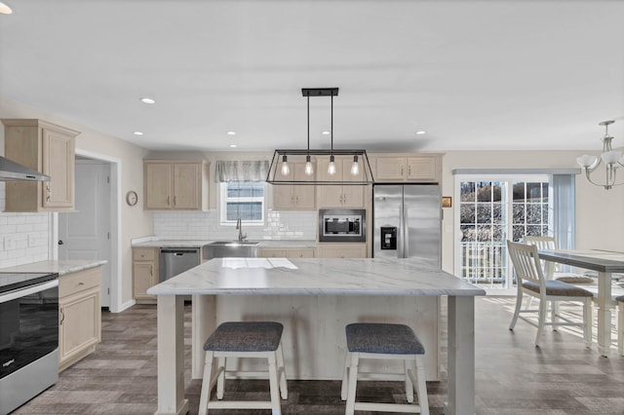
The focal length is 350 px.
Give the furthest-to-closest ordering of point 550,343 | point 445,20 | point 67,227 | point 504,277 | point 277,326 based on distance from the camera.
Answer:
point 504,277 → point 67,227 → point 550,343 → point 277,326 → point 445,20

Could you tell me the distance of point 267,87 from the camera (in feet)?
8.96

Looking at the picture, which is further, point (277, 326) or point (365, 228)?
point (365, 228)

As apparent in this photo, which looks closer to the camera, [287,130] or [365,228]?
[287,130]

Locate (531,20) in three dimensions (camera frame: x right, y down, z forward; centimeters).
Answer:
(111, -94, 179)

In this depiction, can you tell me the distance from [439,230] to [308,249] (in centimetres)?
185

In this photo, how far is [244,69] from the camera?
240 centimetres

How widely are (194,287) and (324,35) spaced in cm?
157

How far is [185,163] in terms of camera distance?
5.36 metres

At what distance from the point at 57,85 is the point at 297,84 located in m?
1.85

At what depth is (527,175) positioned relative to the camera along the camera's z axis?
5547 mm

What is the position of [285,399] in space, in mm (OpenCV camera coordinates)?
(-184, 1321, 2434)

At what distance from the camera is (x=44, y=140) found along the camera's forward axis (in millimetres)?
2998

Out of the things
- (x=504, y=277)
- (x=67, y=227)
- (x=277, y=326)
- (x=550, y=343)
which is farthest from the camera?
(x=504, y=277)

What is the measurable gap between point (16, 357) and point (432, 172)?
4789 mm

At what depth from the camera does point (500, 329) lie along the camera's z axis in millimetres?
3959

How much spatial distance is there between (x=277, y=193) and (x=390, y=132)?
6.27ft

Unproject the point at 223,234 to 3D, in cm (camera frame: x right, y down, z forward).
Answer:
(-141, 43, 568)

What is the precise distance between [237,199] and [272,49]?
3.89 metres

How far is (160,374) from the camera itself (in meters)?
2.14

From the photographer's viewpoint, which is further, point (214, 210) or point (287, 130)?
point (214, 210)

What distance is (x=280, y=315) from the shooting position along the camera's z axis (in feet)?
8.85

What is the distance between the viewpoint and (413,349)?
1981 mm
